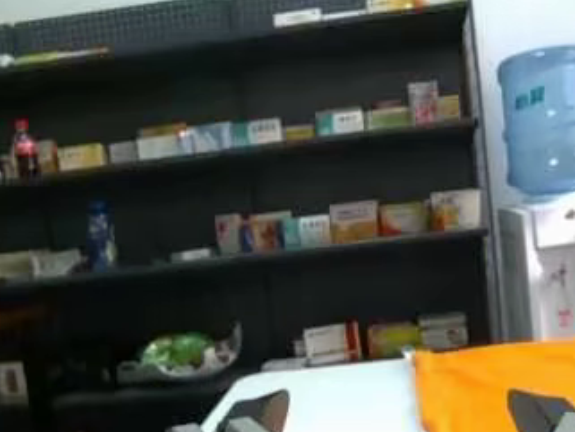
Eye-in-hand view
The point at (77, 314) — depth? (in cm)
210.3 cm
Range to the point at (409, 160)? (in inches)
74.5 in
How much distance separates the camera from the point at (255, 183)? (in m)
1.989 m
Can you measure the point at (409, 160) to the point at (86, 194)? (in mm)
1075 mm
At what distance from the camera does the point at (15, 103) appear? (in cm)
209.5 cm
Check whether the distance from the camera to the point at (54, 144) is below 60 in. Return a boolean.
false
